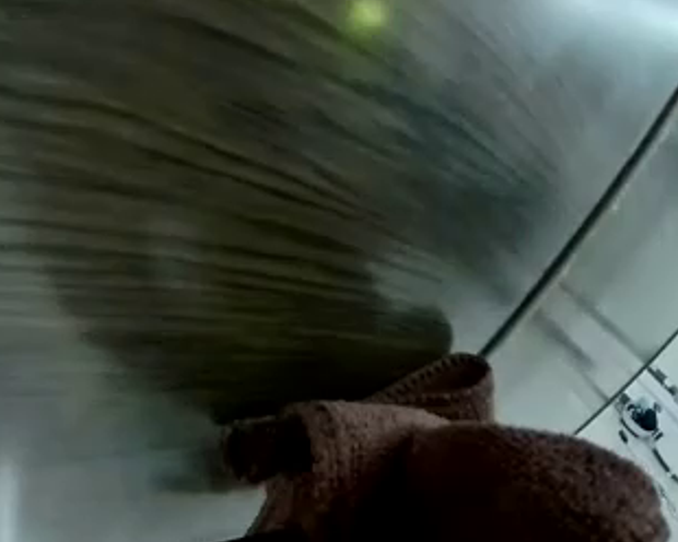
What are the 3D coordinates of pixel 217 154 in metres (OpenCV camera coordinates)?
(-0.018, -0.017, 0.048)

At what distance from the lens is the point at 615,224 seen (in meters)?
0.097

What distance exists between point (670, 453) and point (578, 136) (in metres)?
3.266

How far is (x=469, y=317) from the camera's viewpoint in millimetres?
95

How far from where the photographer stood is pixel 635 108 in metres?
0.070

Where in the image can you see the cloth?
(471,495)

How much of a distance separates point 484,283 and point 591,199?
0.043 m

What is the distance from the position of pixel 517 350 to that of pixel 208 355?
0.116m

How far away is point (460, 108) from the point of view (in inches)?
2.27

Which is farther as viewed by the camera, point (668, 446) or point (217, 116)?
point (668, 446)

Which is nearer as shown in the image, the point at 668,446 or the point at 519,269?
the point at 519,269

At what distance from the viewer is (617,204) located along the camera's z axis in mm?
91

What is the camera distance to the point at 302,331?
7.3 cm

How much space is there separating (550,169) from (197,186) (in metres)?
0.075

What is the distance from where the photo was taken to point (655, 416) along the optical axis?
184.8cm

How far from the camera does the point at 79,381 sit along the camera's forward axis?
5.4 cm

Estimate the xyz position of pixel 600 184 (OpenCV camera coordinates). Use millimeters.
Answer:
(75, -30, 82)

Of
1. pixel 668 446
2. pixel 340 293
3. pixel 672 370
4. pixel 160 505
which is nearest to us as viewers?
pixel 340 293
